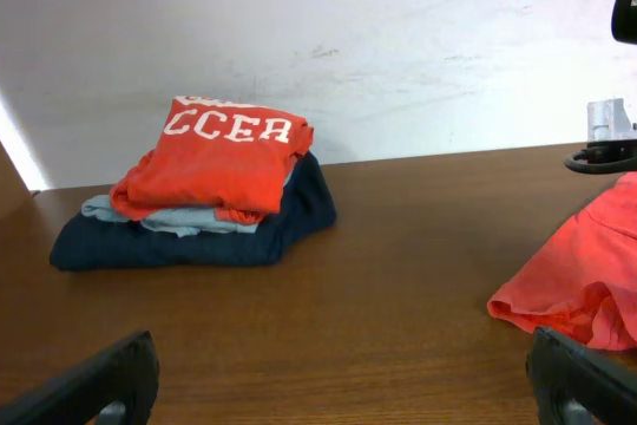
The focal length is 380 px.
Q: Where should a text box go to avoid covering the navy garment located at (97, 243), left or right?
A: right
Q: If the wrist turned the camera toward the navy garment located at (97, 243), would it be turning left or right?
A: left
